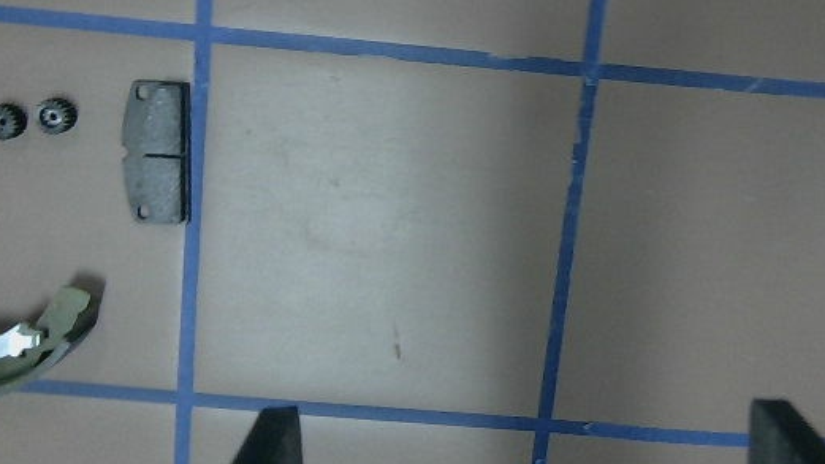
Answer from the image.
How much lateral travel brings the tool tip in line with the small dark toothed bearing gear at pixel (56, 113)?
Left: 10.8 inches
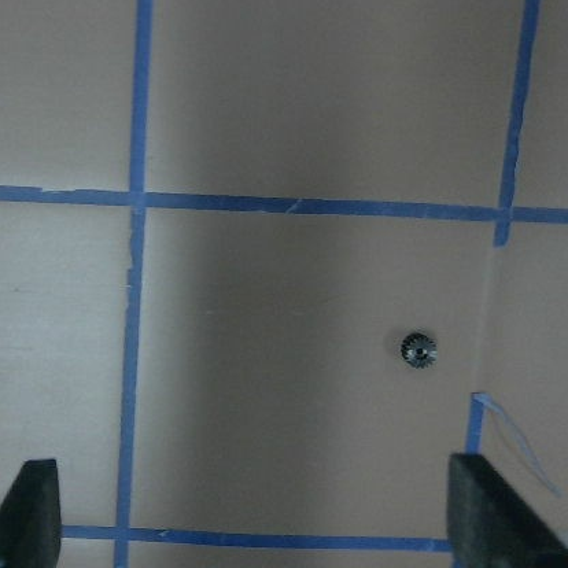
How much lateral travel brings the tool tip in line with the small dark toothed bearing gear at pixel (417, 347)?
Right: 4.9 inches
